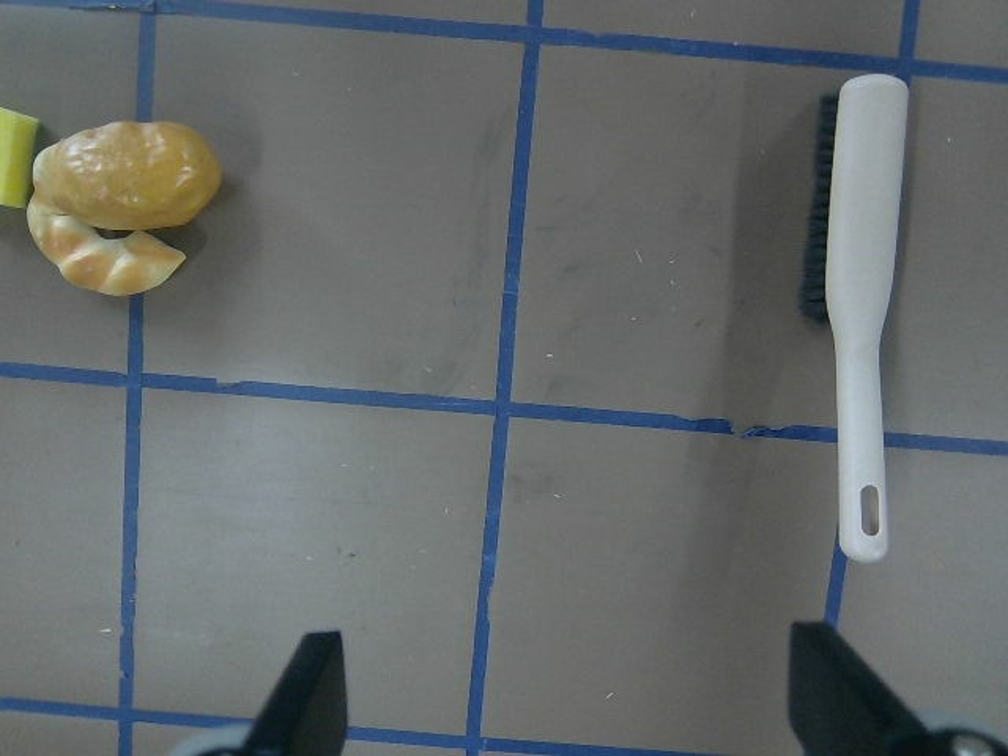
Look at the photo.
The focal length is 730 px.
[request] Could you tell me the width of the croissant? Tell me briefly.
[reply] Approximately 11.1 cm.
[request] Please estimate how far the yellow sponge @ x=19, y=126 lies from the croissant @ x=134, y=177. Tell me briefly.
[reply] About 9.4 cm.
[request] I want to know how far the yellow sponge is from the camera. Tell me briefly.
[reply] It's about 43.9 cm away.
